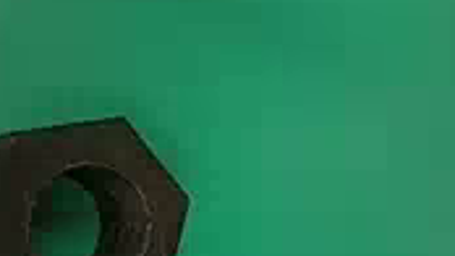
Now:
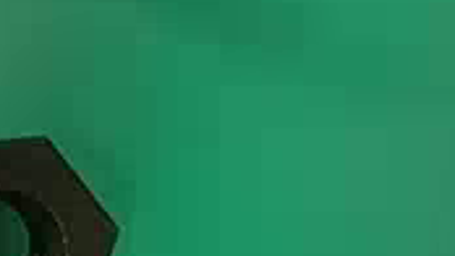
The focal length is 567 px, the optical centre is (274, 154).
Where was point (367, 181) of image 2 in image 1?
[385, 151]
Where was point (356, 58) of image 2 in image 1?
[370, 36]
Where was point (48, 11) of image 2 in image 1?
[100, 2]
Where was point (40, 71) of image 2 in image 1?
[97, 59]
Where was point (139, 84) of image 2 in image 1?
[183, 68]
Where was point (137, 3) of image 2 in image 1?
out of view
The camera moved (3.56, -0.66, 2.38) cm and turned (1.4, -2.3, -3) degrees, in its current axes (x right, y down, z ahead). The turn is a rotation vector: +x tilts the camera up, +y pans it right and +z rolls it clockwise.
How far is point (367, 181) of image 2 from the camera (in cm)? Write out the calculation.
Same point in image 1: (385, 151)
Lens distortion: small
With the camera's turn undone = (385, 151) rotated by (-1.4, 2.3, 3) degrees = (409, 171)
Parallax in x = 409 - 367 = 42 px
Pixels from centre = 409 - 274 = 135 px
Depth = (focal length * move right - pixels from centre * move ahead) / parallax = (567 * 3.56 - 135 * 2.38) / 42 = (2018.52 - 321.3) / 42 = 1697.22 / 42 = 40.4 cm
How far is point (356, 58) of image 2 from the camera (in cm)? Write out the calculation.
Same point in image 1: (370, 36)
Lens distortion: small
With the camera's turn undone = (370, 36) rotated by (-1.4, 2.3, 3) degrees = (399, 55)
Parallax in x = 399 - 356 = 43 px
Pixels from centre = 399 - 274 = 125 px
Depth = (focal length * move right - pixels from centre * move ahead) / parallax = (567 * 3.56 - 125 * 2.38) / 43 = (2018.52 - 297.5) / 43 = 1721.02 / 43 = 40.0 cm
